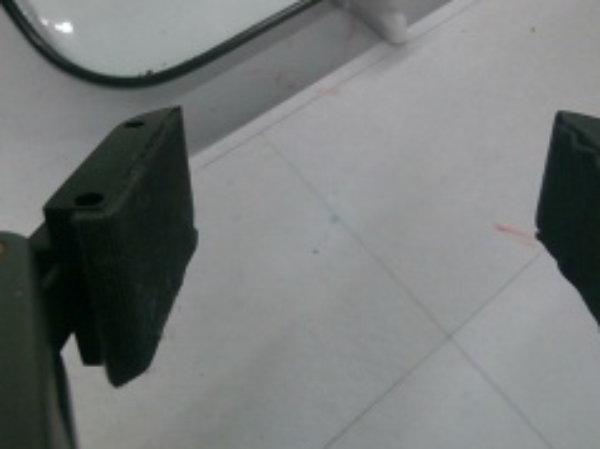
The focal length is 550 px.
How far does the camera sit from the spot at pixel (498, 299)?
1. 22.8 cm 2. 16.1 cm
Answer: 2
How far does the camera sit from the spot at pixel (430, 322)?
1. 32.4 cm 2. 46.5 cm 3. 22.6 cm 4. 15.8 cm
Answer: 4
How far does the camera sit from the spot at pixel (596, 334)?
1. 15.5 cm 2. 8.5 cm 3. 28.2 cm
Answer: 1
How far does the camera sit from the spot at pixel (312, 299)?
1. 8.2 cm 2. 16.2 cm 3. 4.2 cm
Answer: 2
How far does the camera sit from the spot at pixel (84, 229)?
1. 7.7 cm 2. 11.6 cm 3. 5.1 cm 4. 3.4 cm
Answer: 1
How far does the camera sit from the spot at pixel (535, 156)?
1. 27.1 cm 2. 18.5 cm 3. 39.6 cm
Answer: 2
